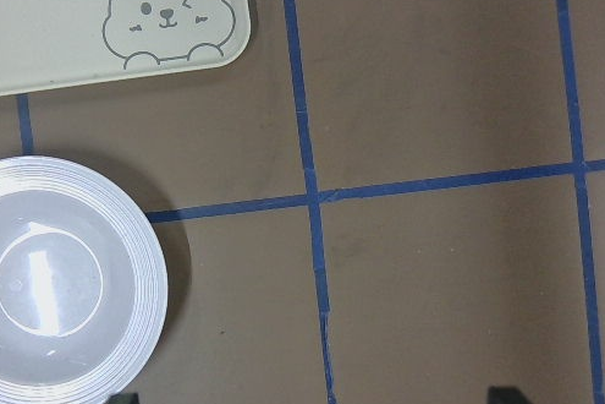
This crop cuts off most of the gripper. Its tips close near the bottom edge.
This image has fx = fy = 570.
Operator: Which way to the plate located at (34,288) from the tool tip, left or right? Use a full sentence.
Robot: To grasp the plate located at (34,288), the jaws have to slide left.
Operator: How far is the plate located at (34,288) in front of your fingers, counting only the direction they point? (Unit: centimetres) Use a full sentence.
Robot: The approach depth from the fingertips to the plate located at (34,288) is about 33 centimetres.
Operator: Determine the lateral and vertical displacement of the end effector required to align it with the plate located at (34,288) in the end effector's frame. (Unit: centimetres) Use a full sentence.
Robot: To line the gripper up with the plate located at (34,288) in its own frame, it should move 22 centimetres to the left and 6 centimetres down.
